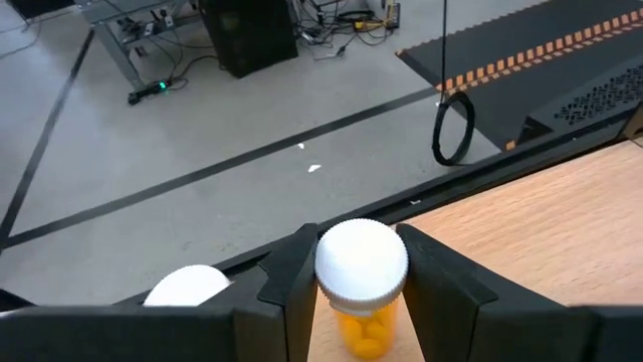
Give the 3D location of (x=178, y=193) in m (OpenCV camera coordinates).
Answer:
(-0.661, 0.041, 1.472)

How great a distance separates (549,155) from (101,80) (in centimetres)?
292.5

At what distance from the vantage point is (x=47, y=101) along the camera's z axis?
2.323 meters

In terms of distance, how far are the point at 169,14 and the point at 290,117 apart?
1227 mm

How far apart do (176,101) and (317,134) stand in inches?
40.44

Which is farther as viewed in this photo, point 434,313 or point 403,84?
point 403,84

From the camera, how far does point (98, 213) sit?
1.469m

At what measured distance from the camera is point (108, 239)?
135.9 centimetres

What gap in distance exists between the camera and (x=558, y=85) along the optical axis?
1508 mm

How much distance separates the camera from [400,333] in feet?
0.431

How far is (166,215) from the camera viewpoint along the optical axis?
1.394 meters

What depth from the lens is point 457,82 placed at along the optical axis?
5.417ft

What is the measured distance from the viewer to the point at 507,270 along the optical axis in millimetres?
141

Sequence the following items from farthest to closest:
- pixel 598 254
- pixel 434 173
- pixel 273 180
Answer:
pixel 273 180, pixel 434 173, pixel 598 254

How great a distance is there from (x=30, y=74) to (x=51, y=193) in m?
1.767

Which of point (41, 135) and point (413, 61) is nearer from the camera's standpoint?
point (413, 61)

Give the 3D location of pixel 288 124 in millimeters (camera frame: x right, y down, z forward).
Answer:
(-180, -308, 1663)

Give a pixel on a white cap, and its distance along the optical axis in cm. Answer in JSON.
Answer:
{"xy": [363, 266], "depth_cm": 8.5}
